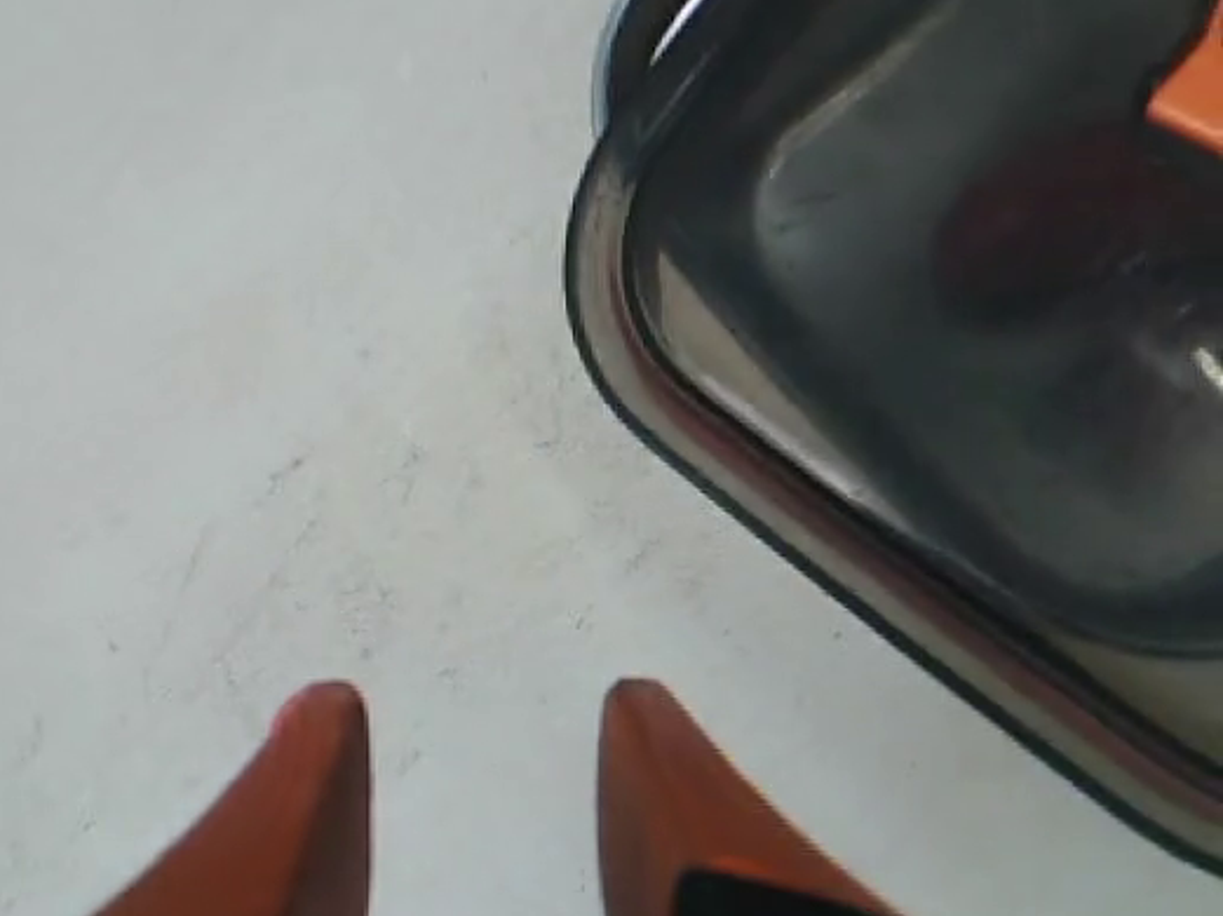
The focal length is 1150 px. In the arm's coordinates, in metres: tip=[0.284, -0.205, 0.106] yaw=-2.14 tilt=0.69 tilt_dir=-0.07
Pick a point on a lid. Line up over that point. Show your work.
Lid: pixel (942, 306)
Spot straight below the gripper: (698, 756)
Offset right in the picture ~ 0.052 m
Offset up in the picture ~ 0.086 m
Picture right, in the arm's axes = (cos(yaw), sin(yaw)) = (cos(-2.14), sin(-2.14)) = (-0.539, -0.842)
Picture up, in the arm's axes = (-sin(yaw), cos(yaw)) = (0.842, -0.539)
Move = offset right * picture right + offset up * picture up = 0.052 * (-0.539, -0.842) + 0.086 * (0.842, -0.539) = (0.044, -0.090) m
Target = tip + move = (0.284, -0.205) + (0.044, -0.090) = (0.328, -0.295) m
Distance to move = sqrt(0.044**2 + (-0.090)**2) = 0.100 m
Lined up before the move (within 0.02 m)? 0.100 >= 0.02, so no
